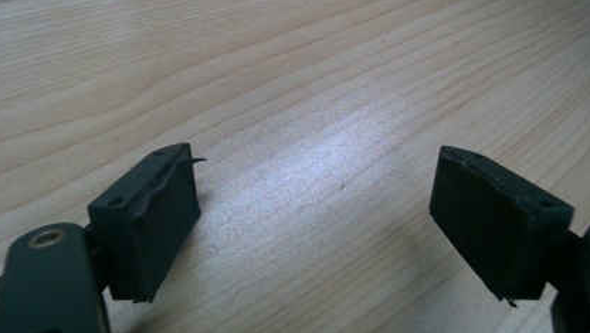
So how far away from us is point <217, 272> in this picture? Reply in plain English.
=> The estimated depth of point <217, 272> from the camera is 0.10 meters.
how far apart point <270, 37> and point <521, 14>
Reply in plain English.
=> Straight-line distance, point <270, 37> to point <521, 14>: 0.16 meters.
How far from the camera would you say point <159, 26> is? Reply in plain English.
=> Point <159, 26> has a depth from the camera of 0.14 meters.
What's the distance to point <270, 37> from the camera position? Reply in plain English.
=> Along the camera's viewing axis, point <270, 37> is 0.14 meters out.
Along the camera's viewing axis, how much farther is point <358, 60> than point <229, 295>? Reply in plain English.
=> The range offset of point <358, 60> beyond point <229, 295> is 0.05 meters.
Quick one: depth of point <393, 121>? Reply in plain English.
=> In this image, the depth of point <393, 121> is roughly 0.13 meters.
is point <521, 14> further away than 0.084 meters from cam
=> Yes
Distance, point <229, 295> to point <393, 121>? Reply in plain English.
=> Taking depth into account, point <229, 295> and point <393, 121> are 0.09 meters apart.
